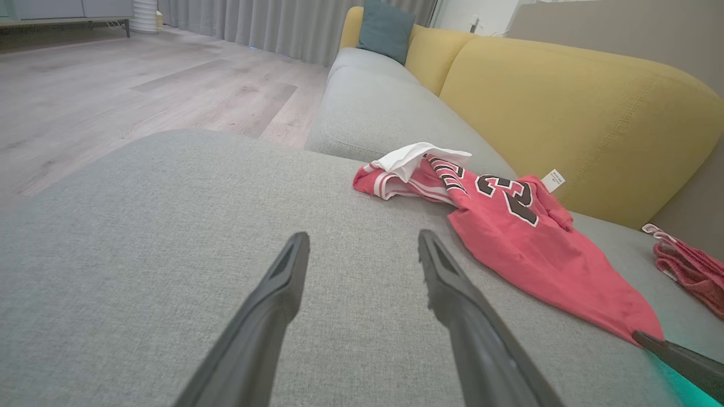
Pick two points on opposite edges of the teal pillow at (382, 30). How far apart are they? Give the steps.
True size: about 43.5 cm
Edge pixels: (361, 26), (409, 36)
Size in the image = sqrt((409 - 361)^2 + (36 - 26)^2) = 49 px
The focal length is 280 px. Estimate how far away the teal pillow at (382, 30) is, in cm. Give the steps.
Depth = focal length * true size / size in the image = 280 * 43.5 / 49 = 248.6 cm
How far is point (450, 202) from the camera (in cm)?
35.0
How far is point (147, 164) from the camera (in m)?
0.309
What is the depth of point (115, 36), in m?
2.137
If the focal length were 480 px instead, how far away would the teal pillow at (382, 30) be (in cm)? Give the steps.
Depth = focal length * true size / size in the image = 480 * 43.5 / 49 = 426.1 cm
